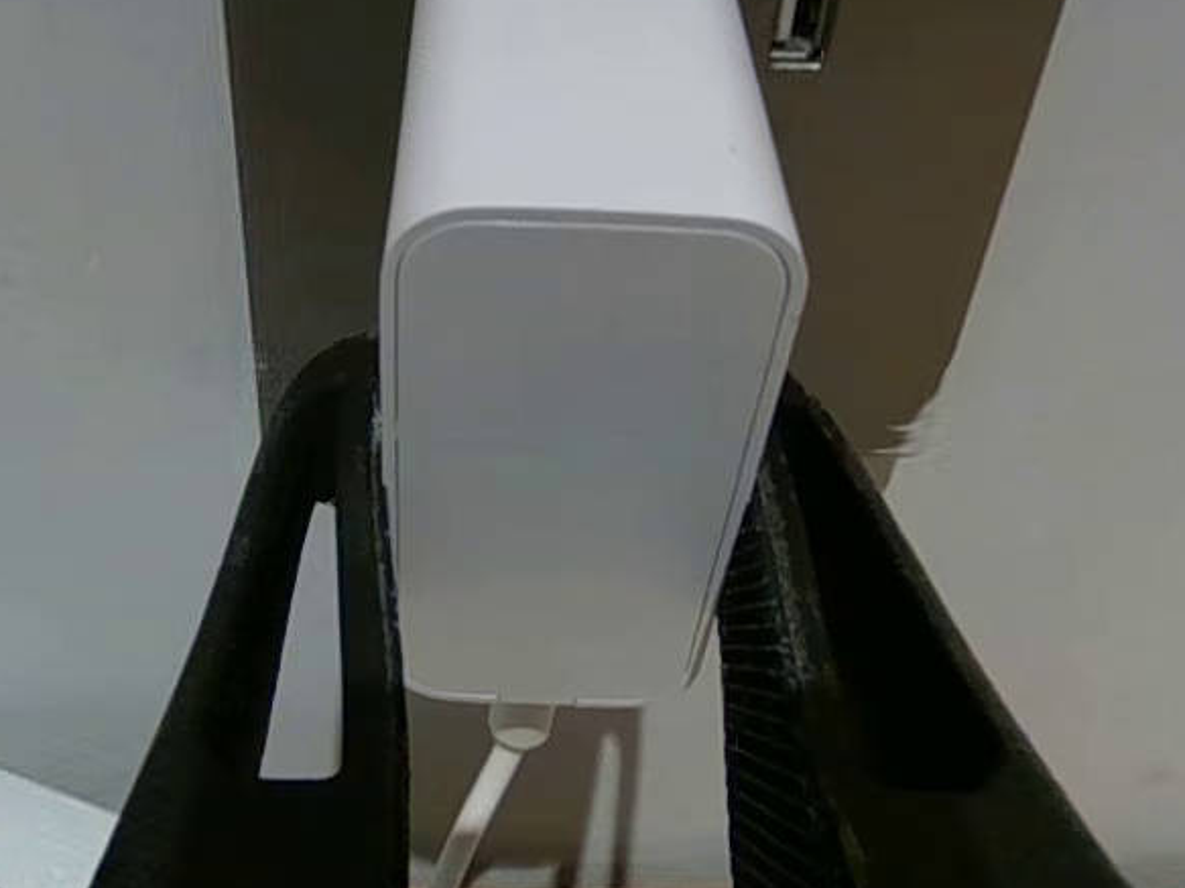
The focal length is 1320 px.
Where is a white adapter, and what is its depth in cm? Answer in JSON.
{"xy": [598, 279], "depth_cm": 9.0}
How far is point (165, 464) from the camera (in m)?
0.187
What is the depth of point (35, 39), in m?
0.149
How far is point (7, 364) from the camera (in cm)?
17.6
